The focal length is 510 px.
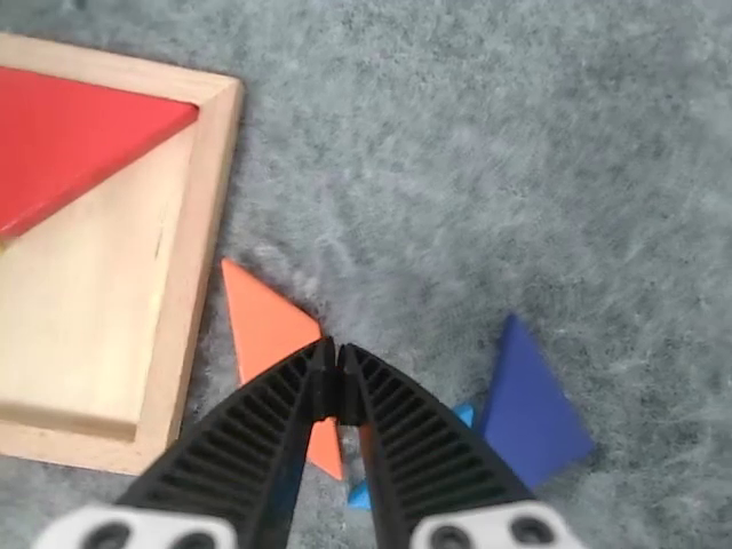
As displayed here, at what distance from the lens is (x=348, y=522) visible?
16.4 centimetres

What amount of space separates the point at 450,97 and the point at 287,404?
0.11 metres

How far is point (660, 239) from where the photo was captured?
0.558ft

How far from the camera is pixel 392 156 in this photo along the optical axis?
0.547 feet

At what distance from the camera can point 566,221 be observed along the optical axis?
0.554ft

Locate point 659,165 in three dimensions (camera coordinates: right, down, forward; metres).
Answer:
(0.093, -0.036, 0.171)

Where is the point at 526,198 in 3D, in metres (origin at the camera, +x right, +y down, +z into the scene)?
(0.049, -0.025, 0.169)

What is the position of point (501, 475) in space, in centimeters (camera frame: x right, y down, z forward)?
(2.0, 3.3, 8.6)

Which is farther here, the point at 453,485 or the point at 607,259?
the point at 607,259

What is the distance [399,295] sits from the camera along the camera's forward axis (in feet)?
0.54

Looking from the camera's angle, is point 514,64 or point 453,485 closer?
point 453,485

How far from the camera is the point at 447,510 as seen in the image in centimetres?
7.9

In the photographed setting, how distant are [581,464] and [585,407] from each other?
1.8cm

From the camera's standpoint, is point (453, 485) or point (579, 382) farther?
point (579, 382)

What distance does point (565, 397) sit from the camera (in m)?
0.16

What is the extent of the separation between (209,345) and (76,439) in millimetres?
45

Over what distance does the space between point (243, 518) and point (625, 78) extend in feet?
0.56

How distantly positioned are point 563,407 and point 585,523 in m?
0.04

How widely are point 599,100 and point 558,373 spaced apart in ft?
0.30

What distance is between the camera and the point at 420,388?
10.7 centimetres

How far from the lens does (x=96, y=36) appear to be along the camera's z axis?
0.16 m
